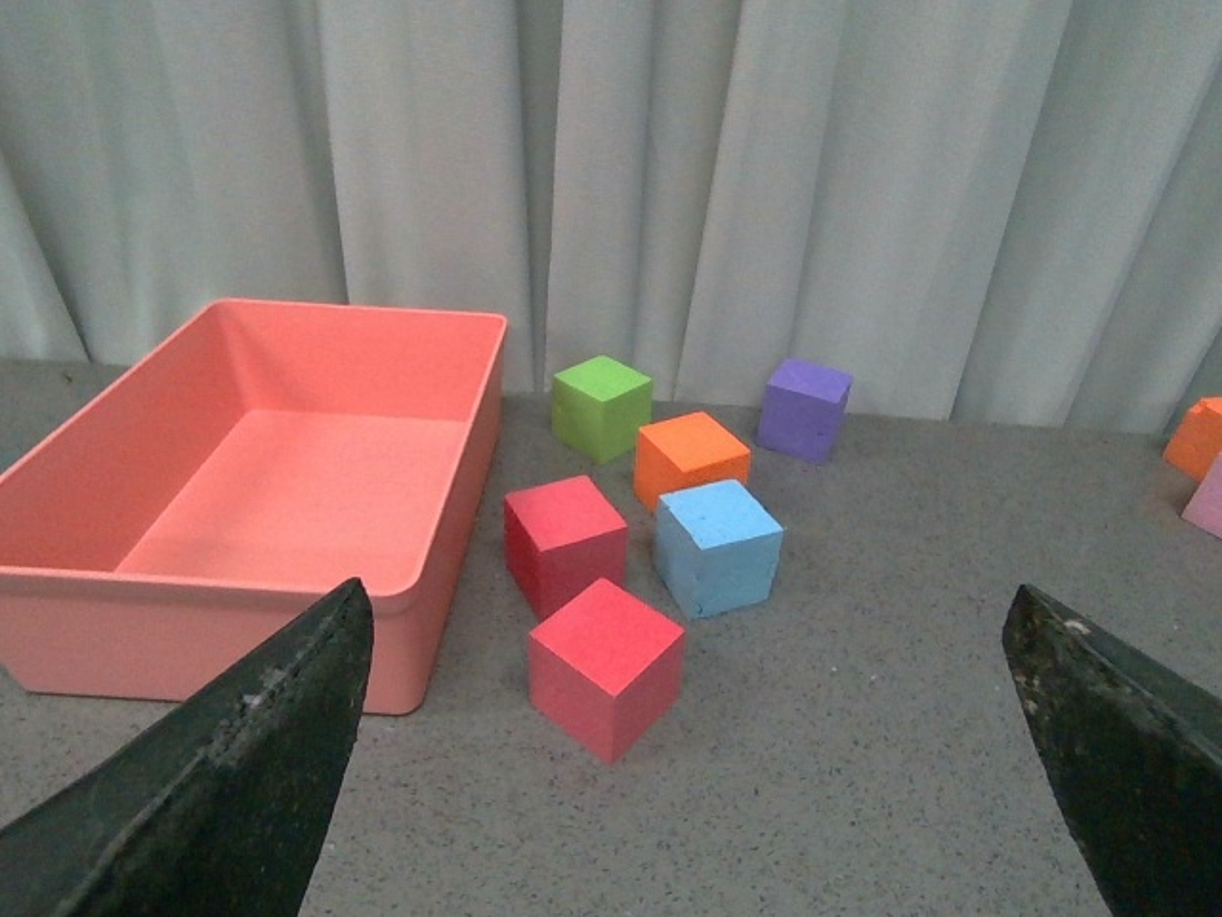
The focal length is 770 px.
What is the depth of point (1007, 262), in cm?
66.6
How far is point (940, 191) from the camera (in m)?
0.613
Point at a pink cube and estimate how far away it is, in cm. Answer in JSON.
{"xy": [604, 654], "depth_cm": 38.6}
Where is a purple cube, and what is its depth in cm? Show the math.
Pixel: (804, 396)
Edge pixels: (790, 453), (815, 365)
Size in the image = √((815 − 790)² + (453 − 365)²) = 91 px
True size ≈ 7.9 cm
Depth = focal length × true size / size in the image = 770 × 7.9 / 91 = 66.8 cm
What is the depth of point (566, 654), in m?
0.385
